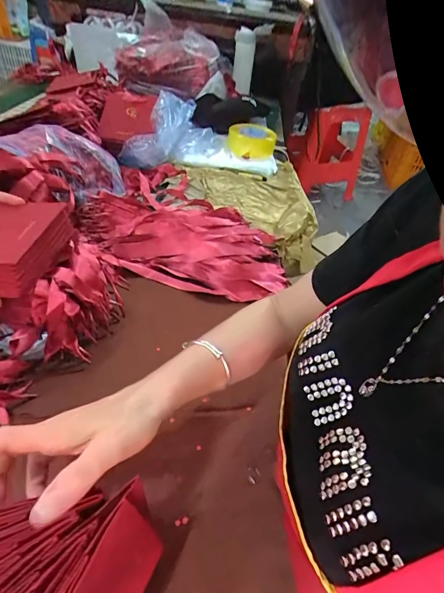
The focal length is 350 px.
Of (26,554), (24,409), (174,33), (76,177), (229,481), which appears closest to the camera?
(26,554)

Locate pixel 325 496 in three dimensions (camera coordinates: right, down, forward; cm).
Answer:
(6.1, 11.7, 20.6)

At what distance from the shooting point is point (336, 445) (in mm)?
228

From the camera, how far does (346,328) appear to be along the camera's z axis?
0.253 m

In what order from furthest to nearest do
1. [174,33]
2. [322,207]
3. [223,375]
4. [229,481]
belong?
[322,207], [174,33], [229,481], [223,375]

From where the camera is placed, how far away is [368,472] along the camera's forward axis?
20.1cm

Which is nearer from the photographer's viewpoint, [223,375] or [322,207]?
[223,375]

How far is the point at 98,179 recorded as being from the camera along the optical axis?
0.727 metres

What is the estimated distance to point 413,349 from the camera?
0.689 feet

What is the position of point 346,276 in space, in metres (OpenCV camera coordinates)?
(0.120, -0.019, 0.338)

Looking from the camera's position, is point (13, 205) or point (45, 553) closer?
point (45, 553)

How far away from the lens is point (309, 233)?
760 mm

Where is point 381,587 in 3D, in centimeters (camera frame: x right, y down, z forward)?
(7.6, 13.9, 16.9)

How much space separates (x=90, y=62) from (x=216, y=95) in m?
0.705

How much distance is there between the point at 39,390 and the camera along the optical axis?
43.9 cm

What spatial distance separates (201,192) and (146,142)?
175 millimetres

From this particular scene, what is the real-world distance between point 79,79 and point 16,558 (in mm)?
1184

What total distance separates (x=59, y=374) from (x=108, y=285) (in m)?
0.136

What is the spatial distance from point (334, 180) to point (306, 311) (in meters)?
1.804

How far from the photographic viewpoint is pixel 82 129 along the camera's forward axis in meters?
0.801

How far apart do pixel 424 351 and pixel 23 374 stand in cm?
44.6

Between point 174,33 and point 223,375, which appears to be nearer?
point 223,375

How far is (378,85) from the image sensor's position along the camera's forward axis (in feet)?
0.919
